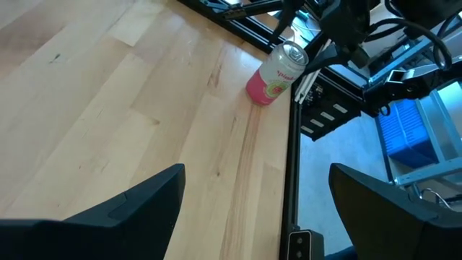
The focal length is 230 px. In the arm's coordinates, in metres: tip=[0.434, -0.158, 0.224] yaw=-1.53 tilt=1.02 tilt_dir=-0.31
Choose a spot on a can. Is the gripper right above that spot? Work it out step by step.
Can: at (283, 67)
Spot straight below the gripper: (150, 241)
Error right in the image ≈ 0.150 m
Error up in the image ≈ 0.270 m
Image right, in the arm's axes = (cos(yaw), sin(yaw)) = (cos(-1.53), sin(-1.53)) = (0.041, -0.999)
Image up, in the arm's axes = (-sin(yaw), cos(yaw)) = (0.999, 0.041)
Move = error right × image right + error up × image up = 0.150 × (0.041, -0.999) + 0.270 × (0.999, 0.041) = (0.276, -0.139) m
Target = tip + move = (0.434, -0.158) + (0.276, -0.139) = (0.710, -0.297) m
Length of the move = √(0.276² + (-0.139)²) = 0.309 m
Lined up (within 0.02 m)? 0.309 ≥ 0.02, so no
